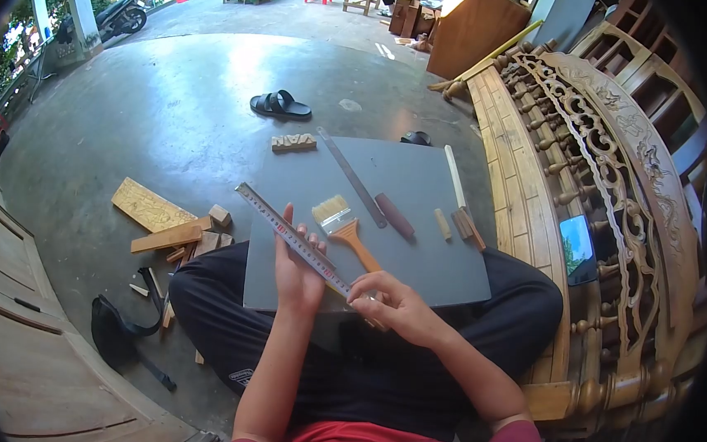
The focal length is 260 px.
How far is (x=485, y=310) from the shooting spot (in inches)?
16.93

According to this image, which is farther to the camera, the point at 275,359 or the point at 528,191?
the point at 528,191

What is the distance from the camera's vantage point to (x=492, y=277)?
461 millimetres

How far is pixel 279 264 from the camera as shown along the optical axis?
354mm

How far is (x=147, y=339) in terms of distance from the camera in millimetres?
455

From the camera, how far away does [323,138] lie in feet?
1.86

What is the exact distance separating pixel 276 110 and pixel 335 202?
0.64 m

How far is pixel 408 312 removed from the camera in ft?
1.02

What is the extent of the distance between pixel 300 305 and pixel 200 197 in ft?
1.83

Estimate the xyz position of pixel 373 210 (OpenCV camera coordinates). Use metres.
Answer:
(0.039, -0.021, 0.491)

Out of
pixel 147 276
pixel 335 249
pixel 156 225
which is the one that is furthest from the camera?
pixel 156 225

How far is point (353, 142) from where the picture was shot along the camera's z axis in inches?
23.10

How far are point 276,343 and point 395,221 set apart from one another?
0.987ft

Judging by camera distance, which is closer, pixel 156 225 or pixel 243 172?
pixel 156 225

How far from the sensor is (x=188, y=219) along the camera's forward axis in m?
0.62

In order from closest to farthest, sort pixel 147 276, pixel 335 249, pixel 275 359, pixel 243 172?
pixel 275 359, pixel 335 249, pixel 147 276, pixel 243 172

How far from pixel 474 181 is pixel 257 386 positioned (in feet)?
3.29

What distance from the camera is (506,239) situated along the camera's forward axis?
57.3cm

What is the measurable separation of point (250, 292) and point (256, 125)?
0.73 m

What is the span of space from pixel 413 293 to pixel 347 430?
0.825 feet

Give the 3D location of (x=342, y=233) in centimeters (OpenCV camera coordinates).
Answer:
(-2.0, 2.1, 44.5)

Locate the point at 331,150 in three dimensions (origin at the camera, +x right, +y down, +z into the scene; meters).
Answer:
(-0.047, -0.157, 0.554)
